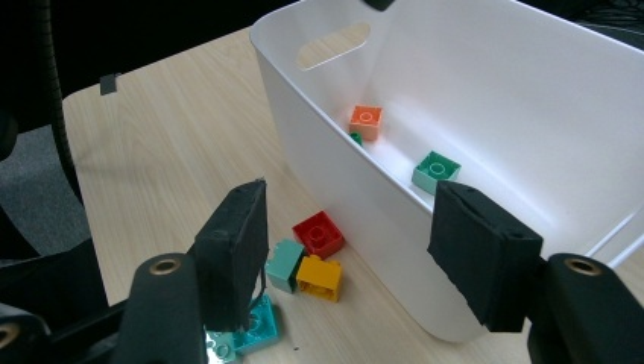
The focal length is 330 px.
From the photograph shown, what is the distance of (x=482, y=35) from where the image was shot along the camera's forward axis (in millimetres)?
273

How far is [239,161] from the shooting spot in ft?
1.191

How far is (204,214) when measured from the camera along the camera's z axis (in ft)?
1.062

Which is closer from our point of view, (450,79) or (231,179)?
(450,79)

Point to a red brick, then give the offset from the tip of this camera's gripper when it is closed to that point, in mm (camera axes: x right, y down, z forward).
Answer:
(319, 232), offset (-10, 38, 172)

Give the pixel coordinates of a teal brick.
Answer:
[254, 326]

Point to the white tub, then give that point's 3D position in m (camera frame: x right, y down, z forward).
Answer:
(357, 220), at (0.025, 0.027, 0.227)

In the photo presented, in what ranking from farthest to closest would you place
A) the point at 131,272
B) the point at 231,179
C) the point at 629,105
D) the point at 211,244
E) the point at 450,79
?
the point at 231,179 > the point at 450,79 > the point at 131,272 > the point at 629,105 > the point at 211,244

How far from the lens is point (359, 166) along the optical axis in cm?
17.4

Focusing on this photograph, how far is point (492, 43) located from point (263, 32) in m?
0.186

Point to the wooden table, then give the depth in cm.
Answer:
(175, 129), 40.2 cm

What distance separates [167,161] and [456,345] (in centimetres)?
33.3

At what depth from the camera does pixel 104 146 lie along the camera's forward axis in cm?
39.1

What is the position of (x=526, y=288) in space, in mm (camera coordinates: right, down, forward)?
(41, 22, 66)

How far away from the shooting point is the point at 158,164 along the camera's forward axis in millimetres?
368

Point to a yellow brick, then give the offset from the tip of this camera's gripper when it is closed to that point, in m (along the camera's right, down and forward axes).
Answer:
(319, 278), offset (-0.010, 0.065, 0.133)

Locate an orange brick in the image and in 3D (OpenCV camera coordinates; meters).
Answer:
[366,120], at (0.048, -0.064, 0.347)

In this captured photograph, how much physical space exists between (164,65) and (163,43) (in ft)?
1.372

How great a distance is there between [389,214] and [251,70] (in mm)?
365

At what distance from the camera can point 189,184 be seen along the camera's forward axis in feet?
1.141

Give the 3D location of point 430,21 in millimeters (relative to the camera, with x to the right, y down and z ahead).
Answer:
(101, -148, 304)

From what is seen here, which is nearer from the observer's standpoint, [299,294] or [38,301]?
[299,294]

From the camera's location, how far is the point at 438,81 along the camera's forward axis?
1.091 ft
